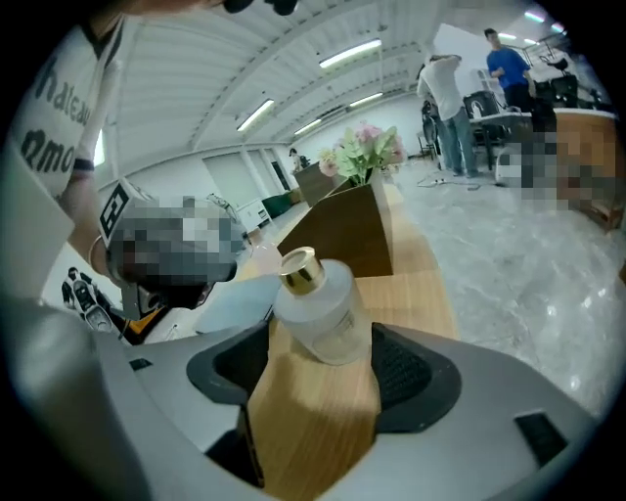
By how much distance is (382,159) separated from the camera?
23.0 centimetres

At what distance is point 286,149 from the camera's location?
5.488 m

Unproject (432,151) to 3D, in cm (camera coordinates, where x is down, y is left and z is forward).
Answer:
(-276.3, -324.1, 297.7)

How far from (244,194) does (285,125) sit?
3.004 meters

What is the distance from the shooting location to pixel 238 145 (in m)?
3.696

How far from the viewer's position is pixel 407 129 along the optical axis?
3701mm

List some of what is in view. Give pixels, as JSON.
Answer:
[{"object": "container", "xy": [317, 304]}]

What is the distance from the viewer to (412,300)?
5.24 inches

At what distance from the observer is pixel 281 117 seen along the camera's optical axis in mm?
3595

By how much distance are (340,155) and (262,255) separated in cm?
25.0

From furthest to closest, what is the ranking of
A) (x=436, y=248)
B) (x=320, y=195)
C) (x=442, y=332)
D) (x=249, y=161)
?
(x=249, y=161) → (x=320, y=195) → (x=436, y=248) → (x=442, y=332)

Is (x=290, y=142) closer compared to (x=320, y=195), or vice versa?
(x=320, y=195)

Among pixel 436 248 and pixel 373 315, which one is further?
pixel 436 248

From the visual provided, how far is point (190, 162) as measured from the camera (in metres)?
2.624

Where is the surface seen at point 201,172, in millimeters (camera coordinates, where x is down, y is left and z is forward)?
(-1974, 2921, 2915)

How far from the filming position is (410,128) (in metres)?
3.655

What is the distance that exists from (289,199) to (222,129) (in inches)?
114.98

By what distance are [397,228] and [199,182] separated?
4345 millimetres
